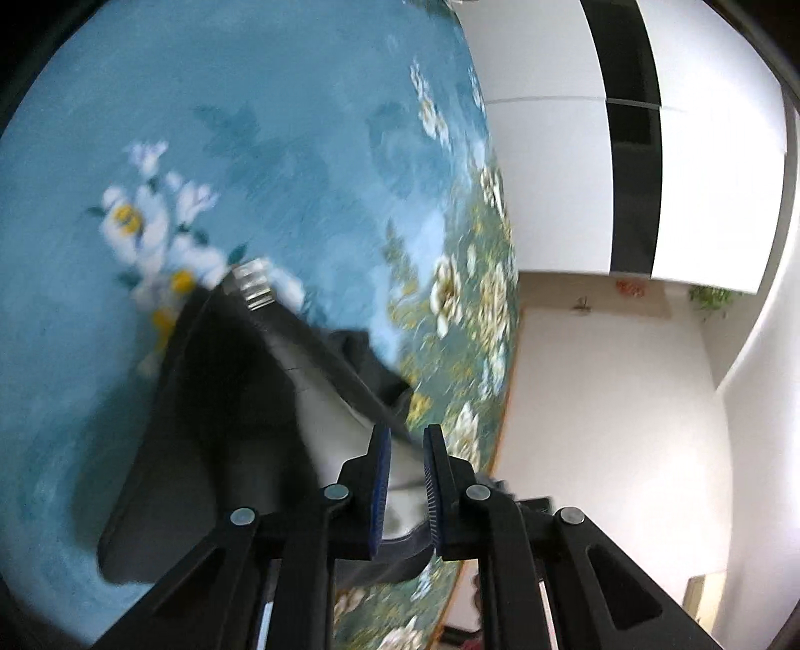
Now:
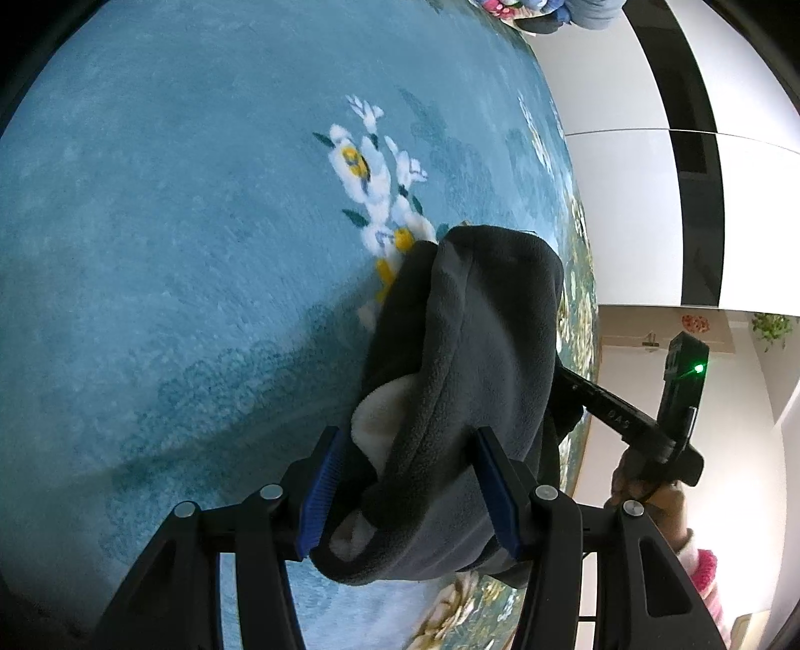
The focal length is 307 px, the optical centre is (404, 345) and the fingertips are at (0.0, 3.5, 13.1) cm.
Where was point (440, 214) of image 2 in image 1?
[234, 236]
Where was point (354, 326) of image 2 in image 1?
[135, 382]
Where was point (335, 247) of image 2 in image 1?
[108, 318]
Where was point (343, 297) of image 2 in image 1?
[121, 360]
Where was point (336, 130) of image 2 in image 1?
[110, 194]
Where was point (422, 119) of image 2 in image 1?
[222, 132]
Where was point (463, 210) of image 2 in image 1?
[271, 220]
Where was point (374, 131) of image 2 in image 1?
[153, 174]
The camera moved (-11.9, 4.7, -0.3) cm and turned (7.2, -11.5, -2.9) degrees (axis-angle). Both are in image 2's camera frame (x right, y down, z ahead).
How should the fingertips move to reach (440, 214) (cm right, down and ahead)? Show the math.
Same point in image 1: (234, 236)
Lens distortion: too large to triangulate
Depth by eye ≈ 24.8 cm
Right of the camera ≈ 3.1 cm
Down from the camera ≈ -11.3 cm
From the fingertips = (right, down, depth) - fingertips = (3.1, -11.3, 24.8) - (0.0, 3.5, 13.1) = (3.1, -14.8, 11.7) cm
Would closing now pinch that exact spot? no
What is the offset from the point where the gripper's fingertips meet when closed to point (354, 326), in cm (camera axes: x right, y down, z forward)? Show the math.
Same point in image 1: (135, 382)
Lens distortion: too large to triangulate
Depth by eye ≈ 18.1 cm
Right of the camera = (x - centre x) * depth / focal length = (354 - 404) * 18.1 / 307 = -2.9 cm
Down from the camera = (y - centre y) * depth / focal length = (326 - 345) * 18.1 / 307 = -1.1 cm
From the fingertips = (right, down, depth) - fingertips = (-2.9, -1.1, 18.1) - (0.0, 3.5, 13.1) = (-2.9, -4.6, 5.0) cm
Would closing now pinch that exact spot? no
